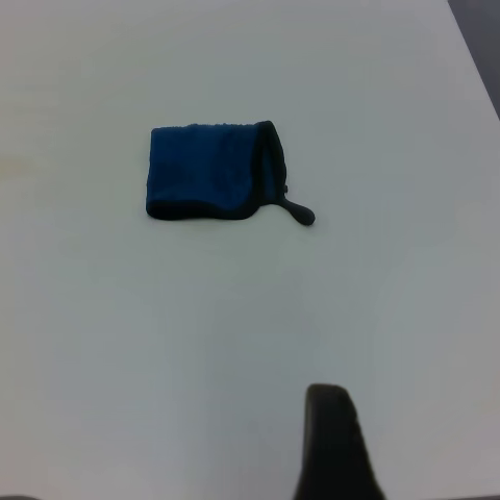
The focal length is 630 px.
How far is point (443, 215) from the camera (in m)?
0.56
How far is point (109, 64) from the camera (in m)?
0.68
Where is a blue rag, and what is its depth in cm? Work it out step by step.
Pixel: (210, 171)
Endpoints: (150, 167), (286, 173)
Apparent span = √((286 − 150)² + (173 − 167)²) = 136 px
Physical span ≈ 12.4 cm
Distance from the camera = focal length × physical span / apparent span = 630 × 12.4 / 136 = 57.4 cm
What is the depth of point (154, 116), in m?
0.64
